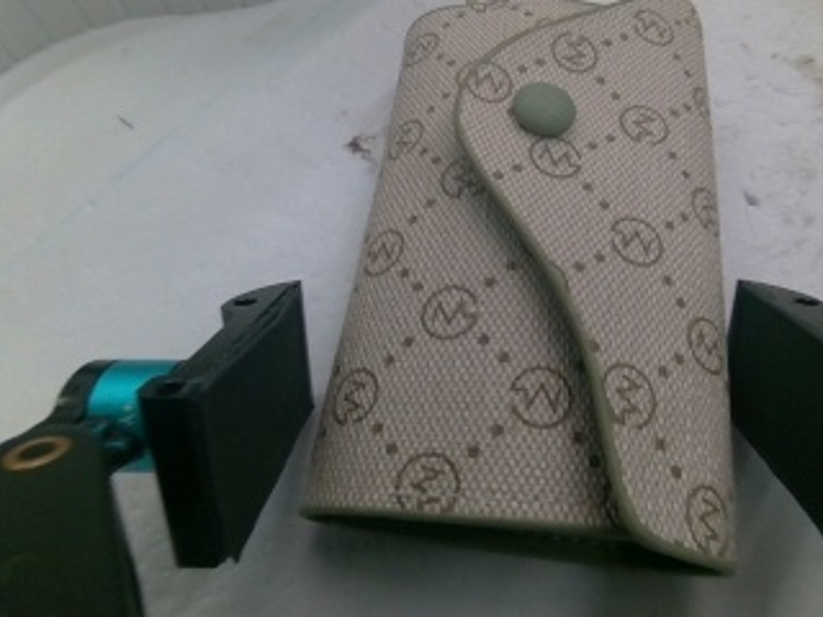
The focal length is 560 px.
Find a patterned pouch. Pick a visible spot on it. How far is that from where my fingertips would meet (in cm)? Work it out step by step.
Where the fingertips would meet: at (513, 345), depth: about 11.4 cm
Patterned pouch: at (523, 417), depth: about 7.4 cm
Ahead = object depth - fingertip depth = 7.4 - 11.4 = -4.0 cm
Right of the fingertips: about -0.2 cm
Down from the fingertips: about 0.7 cm
Straight-line distance = sqrt(ahead^2 + right^2 + down^2) = sqrt((-4.0)^2 + (-0.2)^2 + 0.7^2) = 4.1 cm
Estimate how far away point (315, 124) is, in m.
0.134
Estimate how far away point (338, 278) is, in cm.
11.5
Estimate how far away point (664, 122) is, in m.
0.096
